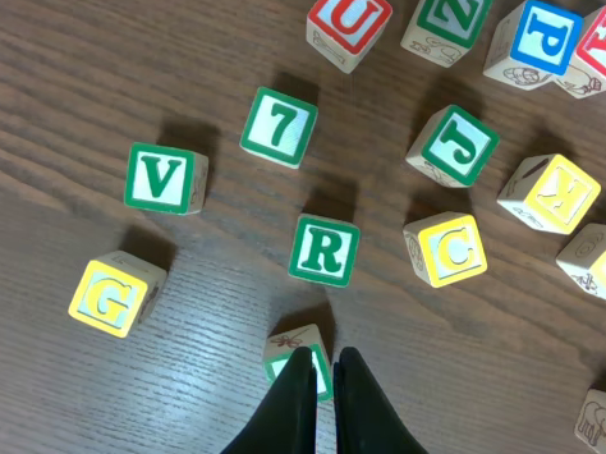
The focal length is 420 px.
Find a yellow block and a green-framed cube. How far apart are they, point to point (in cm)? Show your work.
Yellow block: at (450, 242), depth ≈ 20.2 cm
Green-framed cube: at (283, 117), depth ≈ 19.4 cm
Difference in the image plane ≈ 10.0 cm
Depth difference = 20.2 - 19.4 = 0.8 cm
Distance = √(difference in the image plane² + depth difference²) = √(10.0² + 0.8²) = 10.0 cm
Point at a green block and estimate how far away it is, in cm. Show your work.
Position in the image: (166, 179)
Edges: (162, 211), (171, 147)
Apparent size = √((171 - 162)² + (211 - 147)²) = 65 px
Physical size ≈ 3.0 cm
Distance from the camera = focal length × physical size / apparent size = 420 × 3.0 / 65 = 19.4 cm
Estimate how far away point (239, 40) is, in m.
0.219
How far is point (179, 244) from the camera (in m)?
0.225
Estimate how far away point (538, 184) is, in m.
0.202
